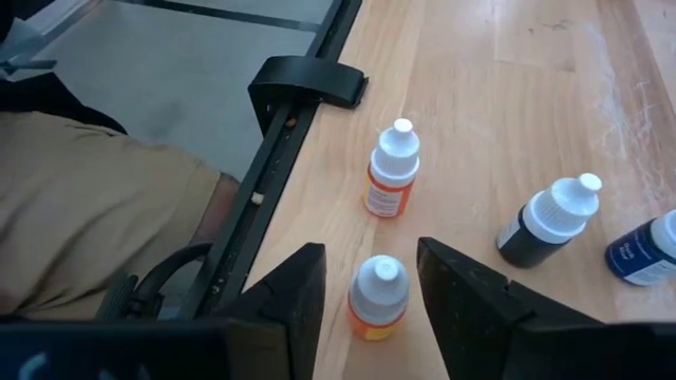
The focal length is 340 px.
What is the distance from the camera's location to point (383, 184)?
0.127m

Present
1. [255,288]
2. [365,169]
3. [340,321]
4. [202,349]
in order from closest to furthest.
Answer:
1. [202,349]
2. [255,288]
3. [340,321]
4. [365,169]

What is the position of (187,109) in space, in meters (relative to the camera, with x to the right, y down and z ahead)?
(-0.574, -0.309, 1.286)

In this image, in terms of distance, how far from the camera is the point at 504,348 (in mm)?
61

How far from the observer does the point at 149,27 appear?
5.189 ft

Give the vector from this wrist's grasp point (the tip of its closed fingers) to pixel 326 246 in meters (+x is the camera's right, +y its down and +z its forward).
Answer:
(-0.016, 0.004, 0.031)

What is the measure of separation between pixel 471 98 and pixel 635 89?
0.308 feet

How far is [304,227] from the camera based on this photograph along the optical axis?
0.475ft

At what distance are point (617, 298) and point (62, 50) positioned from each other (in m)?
2.003

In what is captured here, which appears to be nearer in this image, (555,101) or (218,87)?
(555,101)

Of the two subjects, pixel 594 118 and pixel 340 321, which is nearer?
pixel 340 321

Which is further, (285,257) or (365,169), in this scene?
(365,169)

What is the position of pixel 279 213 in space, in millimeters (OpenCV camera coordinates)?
(-26, 10, 148)

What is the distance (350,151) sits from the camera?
167mm

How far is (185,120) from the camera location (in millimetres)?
1254

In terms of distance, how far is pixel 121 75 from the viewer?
54.93 inches

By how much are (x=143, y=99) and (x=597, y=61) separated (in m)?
1.468

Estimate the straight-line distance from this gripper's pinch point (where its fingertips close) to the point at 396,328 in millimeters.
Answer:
35

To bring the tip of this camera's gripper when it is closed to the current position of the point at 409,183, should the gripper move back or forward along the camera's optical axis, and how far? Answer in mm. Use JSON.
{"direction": "forward", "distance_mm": 18}

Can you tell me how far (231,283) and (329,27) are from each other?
17.1 cm

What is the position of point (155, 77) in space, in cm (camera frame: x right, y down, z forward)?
(-75.3, -46.5, 139.1)

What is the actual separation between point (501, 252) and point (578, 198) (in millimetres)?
43

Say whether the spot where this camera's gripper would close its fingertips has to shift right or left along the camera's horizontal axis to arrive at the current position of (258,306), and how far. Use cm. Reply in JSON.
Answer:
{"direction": "left", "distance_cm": 2.6}

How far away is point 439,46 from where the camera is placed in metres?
0.210

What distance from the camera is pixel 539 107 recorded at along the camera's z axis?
183 mm

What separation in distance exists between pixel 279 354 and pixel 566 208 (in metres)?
0.096

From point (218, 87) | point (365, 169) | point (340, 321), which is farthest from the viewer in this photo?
point (218, 87)
